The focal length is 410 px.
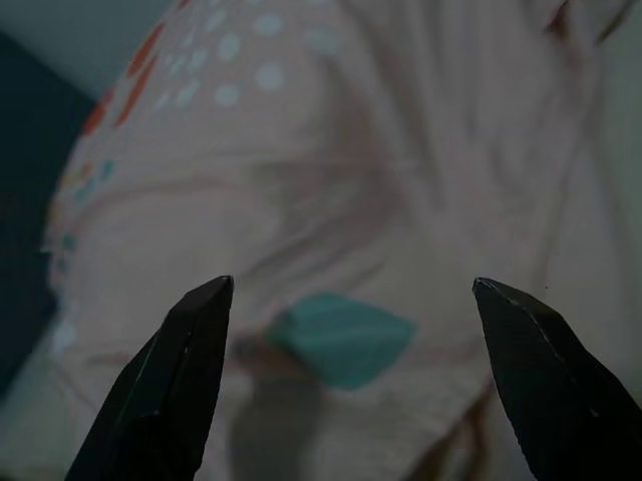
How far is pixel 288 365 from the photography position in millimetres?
127

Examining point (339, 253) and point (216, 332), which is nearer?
point (216, 332)

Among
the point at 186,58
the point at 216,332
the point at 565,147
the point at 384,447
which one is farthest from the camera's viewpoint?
the point at 186,58

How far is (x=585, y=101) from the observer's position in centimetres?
16.5

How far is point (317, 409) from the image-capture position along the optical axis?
0.126 metres

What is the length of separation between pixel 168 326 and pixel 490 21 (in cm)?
17.6

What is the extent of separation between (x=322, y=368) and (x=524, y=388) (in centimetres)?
5.9

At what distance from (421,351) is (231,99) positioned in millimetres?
117

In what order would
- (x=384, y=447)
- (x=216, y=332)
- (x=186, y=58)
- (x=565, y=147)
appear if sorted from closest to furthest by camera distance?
(x=216, y=332), (x=384, y=447), (x=565, y=147), (x=186, y=58)

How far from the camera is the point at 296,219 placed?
0.463ft

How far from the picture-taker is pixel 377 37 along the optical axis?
0.167 m

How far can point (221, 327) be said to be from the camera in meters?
0.104

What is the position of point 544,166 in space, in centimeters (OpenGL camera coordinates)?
(8.0, 2.4, -14.4)

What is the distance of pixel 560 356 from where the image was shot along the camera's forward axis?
0.251 ft

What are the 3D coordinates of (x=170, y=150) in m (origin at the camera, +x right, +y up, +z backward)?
(-0.061, 0.033, -0.161)

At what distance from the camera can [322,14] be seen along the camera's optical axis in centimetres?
16.9

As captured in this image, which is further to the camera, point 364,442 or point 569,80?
point 569,80

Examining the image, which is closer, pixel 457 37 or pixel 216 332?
pixel 216 332

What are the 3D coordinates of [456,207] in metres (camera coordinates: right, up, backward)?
(0.048, 0.009, -0.144)

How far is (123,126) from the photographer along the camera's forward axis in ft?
0.697

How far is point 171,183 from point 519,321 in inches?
4.91

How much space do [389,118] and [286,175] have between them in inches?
1.87

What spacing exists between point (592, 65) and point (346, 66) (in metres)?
0.112
